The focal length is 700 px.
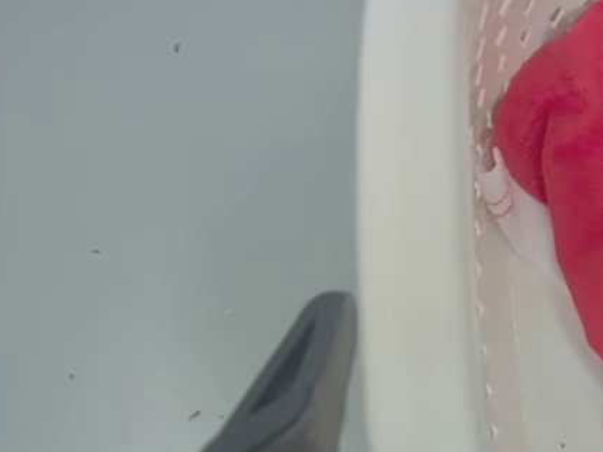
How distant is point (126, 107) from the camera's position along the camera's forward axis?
255mm

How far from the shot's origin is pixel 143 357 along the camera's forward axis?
0.817 feet

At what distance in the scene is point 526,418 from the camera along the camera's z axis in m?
0.208

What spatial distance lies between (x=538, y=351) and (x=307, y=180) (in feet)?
0.315

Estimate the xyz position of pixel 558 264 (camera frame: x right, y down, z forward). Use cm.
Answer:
(8.0, 1.3, 21.1)

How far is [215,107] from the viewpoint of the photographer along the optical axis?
251 mm

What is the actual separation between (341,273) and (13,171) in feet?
0.365

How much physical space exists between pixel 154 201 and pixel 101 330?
45mm

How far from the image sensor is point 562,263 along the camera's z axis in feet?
0.677

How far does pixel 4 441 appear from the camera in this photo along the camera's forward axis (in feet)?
0.835

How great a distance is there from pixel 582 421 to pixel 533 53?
11.7 centimetres

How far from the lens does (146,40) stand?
256 millimetres

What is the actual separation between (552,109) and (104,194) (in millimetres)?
149

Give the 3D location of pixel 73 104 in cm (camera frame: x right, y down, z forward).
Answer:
(-7.3, -4.1, 25.8)

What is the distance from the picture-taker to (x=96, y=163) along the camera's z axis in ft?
0.839

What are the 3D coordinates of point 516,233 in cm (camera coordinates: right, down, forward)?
(6.7, 0.2, 21.5)

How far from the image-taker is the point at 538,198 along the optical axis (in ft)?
0.692

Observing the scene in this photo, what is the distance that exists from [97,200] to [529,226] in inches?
5.58
